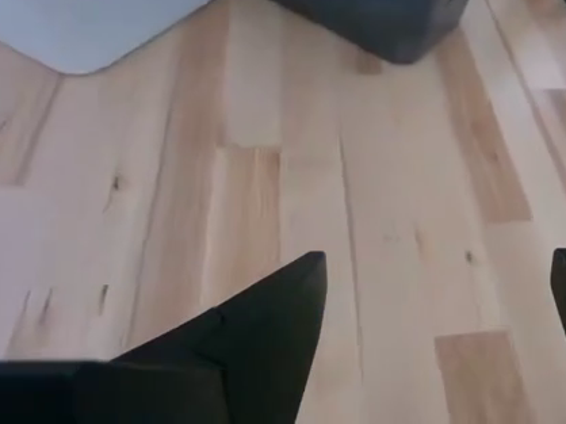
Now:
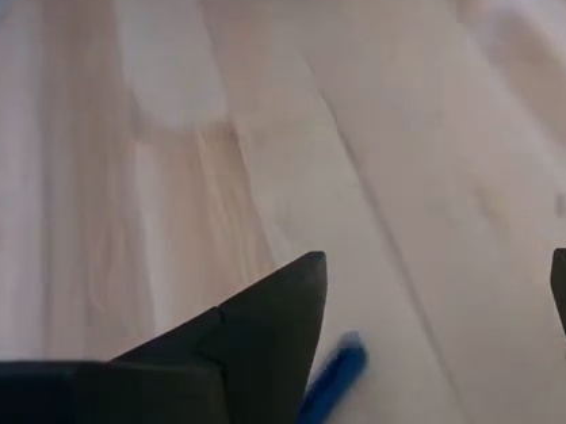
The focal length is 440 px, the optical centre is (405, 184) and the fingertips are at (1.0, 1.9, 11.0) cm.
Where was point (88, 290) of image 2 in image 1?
[170, 235]
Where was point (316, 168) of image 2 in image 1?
[322, 193]
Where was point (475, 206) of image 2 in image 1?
[414, 243]
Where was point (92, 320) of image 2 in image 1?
[169, 254]
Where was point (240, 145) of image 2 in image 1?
[280, 165]
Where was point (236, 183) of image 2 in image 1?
[270, 190]
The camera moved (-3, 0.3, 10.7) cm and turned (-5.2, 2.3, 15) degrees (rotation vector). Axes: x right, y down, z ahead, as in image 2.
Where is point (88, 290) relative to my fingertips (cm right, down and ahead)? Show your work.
Same point in image 1: (170, 235)
Lens distortion: small
With the camera's turn undone = (170, 235) rotated by (5.2, -2.3, -15) degrees = (167, 258)
Shift in x = 167 - 88 = 79 px
Pixels from centre = 167 - 405 = -238 px
Depth = (focal length · move right - pixels from centre · move ahead) / shift = (440 · (-3) - (-238) · 10.7) / 79 = (-1320 - (-2546.6)) / 79 = 1226.6 / 79 = 15.5 cm
Right of the camera ≈ -11.3 cm
Down from the camera ≈ 3.8 cm
From the fingertips = (right, down, depth) - fingertips = (-11.3, 3.8, 15.5) - (1.0, 1.9, 11.0) = (-12.3, 1.9, 4.5) cm
Between the fingers? no
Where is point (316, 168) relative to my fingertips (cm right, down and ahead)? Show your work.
Same point in image 1: (322, 193)
Lens distortion: small
With the camera's turn undone = (322, 193) rotated by (5.2, -2.3, -15) degrees = (304, 177)
Shift in x = 304 - 316 = -12 px
Pixels from centre = 304 - 405 = -101 px
Depth = (focal length · move right - pixels from centre · move ahead) / shift = (440 · (-3) - (-101) · 10.7) / (-12) = (-1320 - (-1080.7)) / (-12) = -239.3 / (-12) = 19.9 cm
Right of the camera = (x - centre x) · depth / focal length = (316 - 405) · 19.9 / 440 = -4.0 cm
Down from the camera = (y - centre y) · depth / focal length = (168 - 184) · 19.9 / 440 = -0.7 cm
From the fingertips = (right, down, depth) - fingertips = (-4.0, -0.7, 19.9) - (1.0, 1.9, 11.0) = (-5.0, -2.6, 8.9) cm
Between the fingers? no
